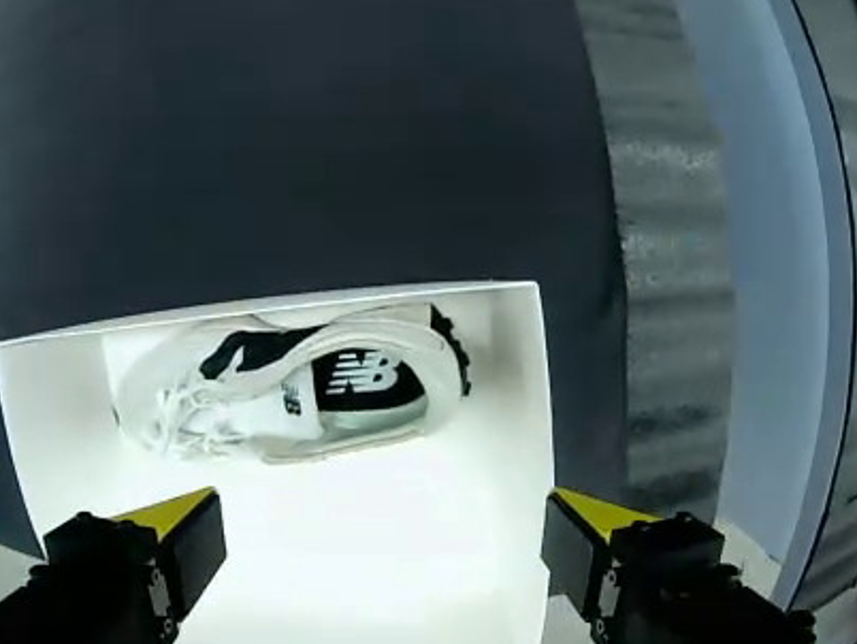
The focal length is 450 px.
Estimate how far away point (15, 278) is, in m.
0.39
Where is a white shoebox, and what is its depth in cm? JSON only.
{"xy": [378, 583], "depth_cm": 38.0}
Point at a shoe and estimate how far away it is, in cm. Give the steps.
Position in the image: (374, 378)
Edge pixels: (287, 329), (297, 459)
Span in the image = √((297 - 287)² + (459 - 329)²) = 130 px
Actual span ≈ 8.8 cm
Distance from the camera = focal length × actual span / span in the image = 450 × 8.8 / 130 = 30.5 cm
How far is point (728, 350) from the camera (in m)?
0.34
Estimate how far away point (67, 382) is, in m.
0.33
